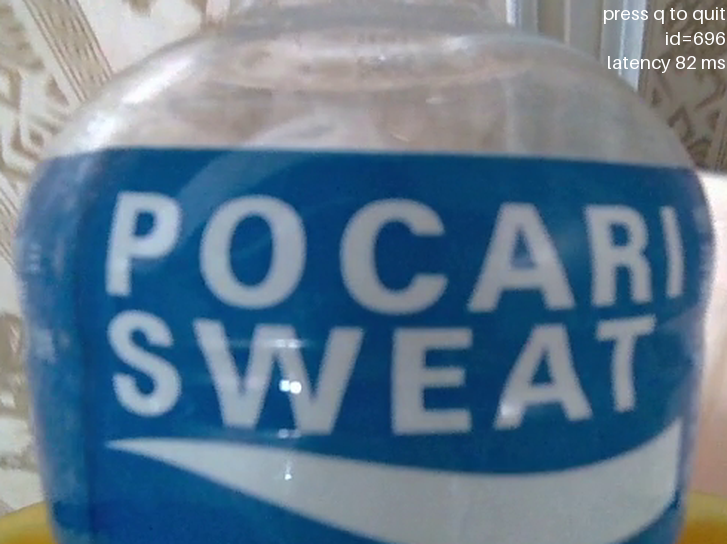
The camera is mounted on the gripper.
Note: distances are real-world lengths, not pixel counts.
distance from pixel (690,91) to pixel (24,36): 0.240 metres
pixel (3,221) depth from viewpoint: 0.207 metres
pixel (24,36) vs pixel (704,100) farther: pixel (704,100)
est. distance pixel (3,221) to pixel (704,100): 0.267 metres
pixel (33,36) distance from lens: 0.180 metres
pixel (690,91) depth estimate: 0.226 metres
